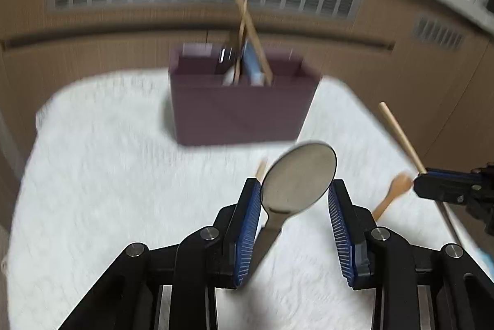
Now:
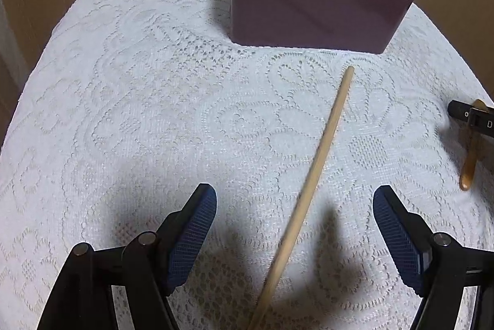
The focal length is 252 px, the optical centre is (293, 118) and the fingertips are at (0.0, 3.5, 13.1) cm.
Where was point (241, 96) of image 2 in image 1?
[184, 191]
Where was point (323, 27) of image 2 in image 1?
[245, 128]
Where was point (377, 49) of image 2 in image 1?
[289, 140]
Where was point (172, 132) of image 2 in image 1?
[140, 217]
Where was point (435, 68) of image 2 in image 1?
[347, 144]
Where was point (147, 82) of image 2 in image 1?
[120, 179]
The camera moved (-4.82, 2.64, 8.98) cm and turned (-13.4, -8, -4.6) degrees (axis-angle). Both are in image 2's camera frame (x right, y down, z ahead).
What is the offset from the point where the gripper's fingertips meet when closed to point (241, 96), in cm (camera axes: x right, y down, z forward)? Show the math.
Same point in image 1: (184, 191)
Lens distortion: too large to triangulate
Estimated depth ≈ 19.5 cm
Right of the camera = (x − centre x) × depth / focal length = (241 − 293) × 19.5 / 252 = -4.0 cm
Down from the camera = (y − centre y) × depth / focal length = (96 − 118) × 19.5 / 252 = -1.7 cm
From the fingertips = (right, down, depth) − fingertips = (-4.0, -1.7, 19.5) − (0.0, 3.5, 13.1) = (-4.0, -5.2, 6.4) cm
Would closing now pinch that exact spot? no
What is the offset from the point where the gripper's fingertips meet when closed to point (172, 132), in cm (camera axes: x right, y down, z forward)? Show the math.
Same point in image 1: (140, 217)
Lens distortion: too large to triangulate
Estimated depth ≈ 16.2 cm
Right of the camera ≈ -8.4 cm
Down from the camera ≈ 1.0 cm
From the fingertips = (right, down, depth) − fingertips = (-8.4, 1.0, 16.2) − (0.0, 3.5, 13.1) = (-8.4, -2.5, 3.1) cm
Would closing now pinch that exact spot? no
